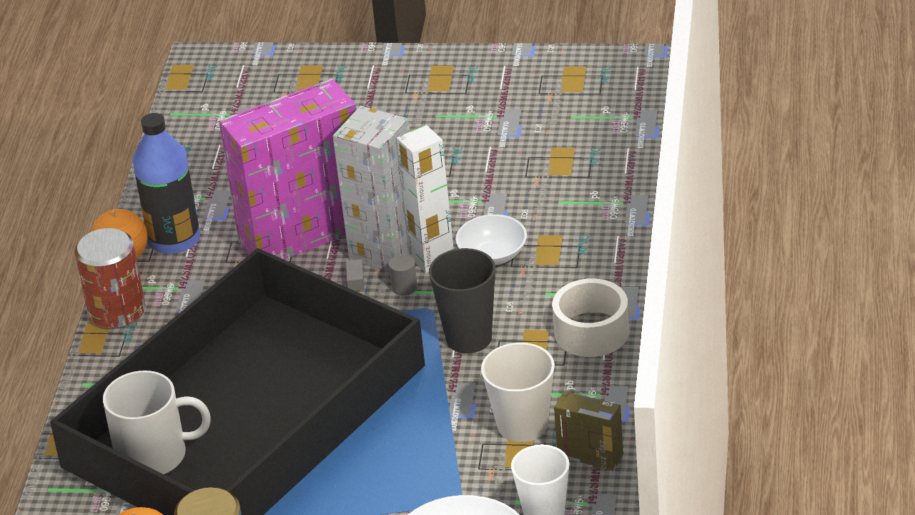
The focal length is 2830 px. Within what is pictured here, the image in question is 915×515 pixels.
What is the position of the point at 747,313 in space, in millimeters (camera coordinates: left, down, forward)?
(-477, 92, 4666)

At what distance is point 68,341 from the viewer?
4748mm

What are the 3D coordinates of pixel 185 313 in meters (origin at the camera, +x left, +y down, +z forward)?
(0.334, 0.069, 3.482)

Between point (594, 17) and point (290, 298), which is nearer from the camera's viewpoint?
point (290, 298)

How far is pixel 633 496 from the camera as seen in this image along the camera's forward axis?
129.11 inches

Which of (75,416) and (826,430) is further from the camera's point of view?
(826,430)

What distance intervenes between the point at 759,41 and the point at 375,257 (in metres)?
1.81

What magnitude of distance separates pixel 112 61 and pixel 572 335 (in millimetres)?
2124

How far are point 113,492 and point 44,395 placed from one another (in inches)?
52.27

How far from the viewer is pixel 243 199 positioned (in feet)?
11.83

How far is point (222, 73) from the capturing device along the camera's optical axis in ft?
13.13

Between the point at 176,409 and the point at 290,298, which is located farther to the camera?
the point at 290,298

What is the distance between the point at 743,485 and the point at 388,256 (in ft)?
3.21

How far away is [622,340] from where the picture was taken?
3.48 meters

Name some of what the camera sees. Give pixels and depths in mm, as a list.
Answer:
- box [589,430]: 3289 mm

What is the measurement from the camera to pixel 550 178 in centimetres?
375.5

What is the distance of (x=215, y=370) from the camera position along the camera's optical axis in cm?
350.3

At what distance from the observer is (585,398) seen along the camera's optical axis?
3.30m
